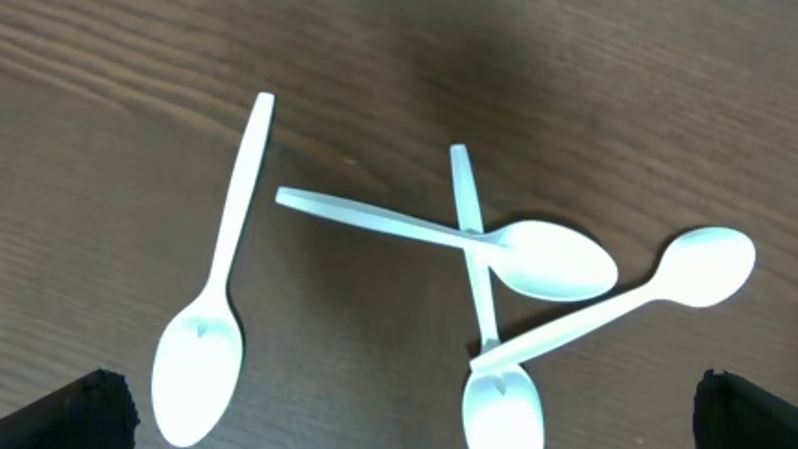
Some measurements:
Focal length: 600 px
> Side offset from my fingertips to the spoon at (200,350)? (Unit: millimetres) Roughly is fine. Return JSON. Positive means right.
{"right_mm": -91}
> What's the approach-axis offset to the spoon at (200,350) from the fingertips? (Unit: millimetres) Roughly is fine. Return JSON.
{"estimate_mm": 136}
